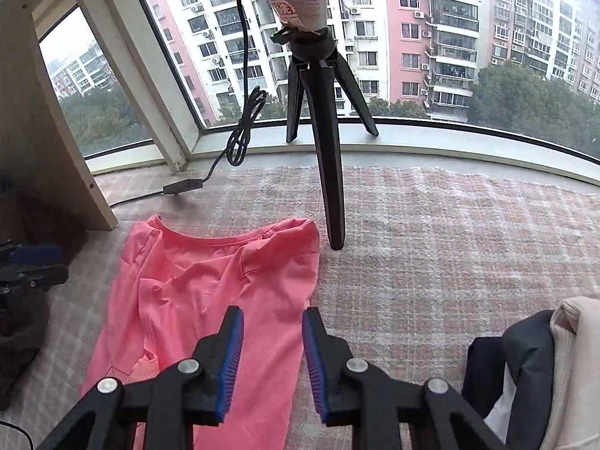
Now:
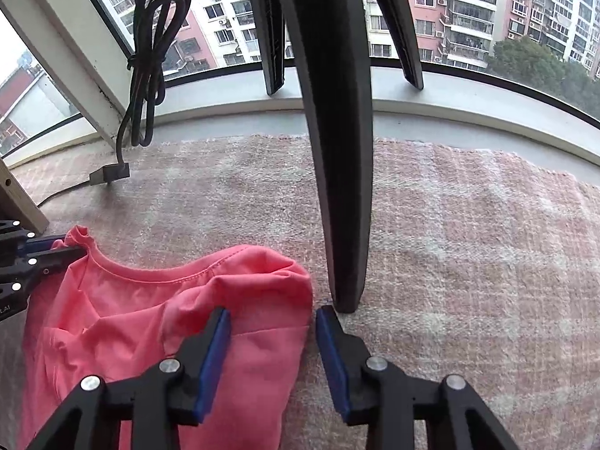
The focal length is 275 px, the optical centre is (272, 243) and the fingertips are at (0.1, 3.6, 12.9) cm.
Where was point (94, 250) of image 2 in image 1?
[175, 232]
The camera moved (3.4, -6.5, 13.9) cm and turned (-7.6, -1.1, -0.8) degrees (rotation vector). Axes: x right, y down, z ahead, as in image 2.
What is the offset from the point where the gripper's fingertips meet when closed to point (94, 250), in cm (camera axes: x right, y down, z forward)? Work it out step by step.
Match in image 1: (175, 232)
Lens distortion: too large to triangulate
Estimated depth ≈ 18.4 cm
Right of the camera ≈ -14.0 cm
Down from the camera ≈ 0.6 cm
Offset = (right, down, depth) − fingertips = (-14.0, 0.6, 18.4) − (0.1, 3.6, 12.9) = (-14.1, -3.0, 5.5) cm
Between the fingers? no
